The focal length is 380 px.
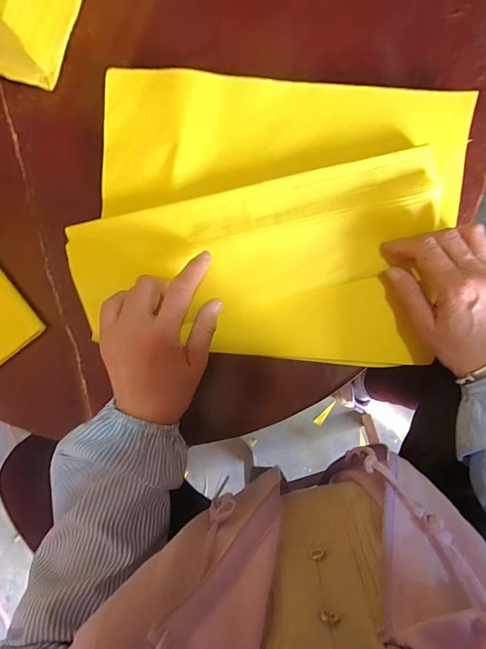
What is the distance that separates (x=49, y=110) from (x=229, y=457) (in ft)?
2.454

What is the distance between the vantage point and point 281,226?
14.57 inches

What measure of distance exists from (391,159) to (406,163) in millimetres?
15

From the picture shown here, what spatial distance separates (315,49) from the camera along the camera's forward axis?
0.396 metres

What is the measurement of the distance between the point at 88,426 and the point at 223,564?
162 mm

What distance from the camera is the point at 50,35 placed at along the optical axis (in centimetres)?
38.3

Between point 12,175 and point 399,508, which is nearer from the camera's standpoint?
point 399,508

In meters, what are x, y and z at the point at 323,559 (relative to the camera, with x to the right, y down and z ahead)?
(0.056, 0.163, 0.246)

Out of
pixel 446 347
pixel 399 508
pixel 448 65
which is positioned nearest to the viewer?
pixel 399 508

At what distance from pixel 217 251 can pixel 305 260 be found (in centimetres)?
8.6

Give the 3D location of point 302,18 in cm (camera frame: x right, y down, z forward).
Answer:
(6.2, -30.8, 39.6)

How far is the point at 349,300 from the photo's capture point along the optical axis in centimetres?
36.9

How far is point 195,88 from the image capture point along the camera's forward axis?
1.246 feet

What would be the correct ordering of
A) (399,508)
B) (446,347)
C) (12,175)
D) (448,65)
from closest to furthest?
1. (399,508)
2. (446,347)
3. (448,65)
4. (12,175)

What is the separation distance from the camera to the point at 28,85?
421 mm

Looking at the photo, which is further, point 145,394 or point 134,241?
point 134,241

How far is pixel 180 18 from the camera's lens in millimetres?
405

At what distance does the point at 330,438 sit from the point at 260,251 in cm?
65.8

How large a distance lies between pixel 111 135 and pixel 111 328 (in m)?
0.196

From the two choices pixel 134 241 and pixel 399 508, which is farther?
pixel 134 241

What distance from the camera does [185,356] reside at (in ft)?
1.127

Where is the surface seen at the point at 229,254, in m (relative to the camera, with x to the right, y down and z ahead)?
(-0.011, -0.067, 0.375)

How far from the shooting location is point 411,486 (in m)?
0.262
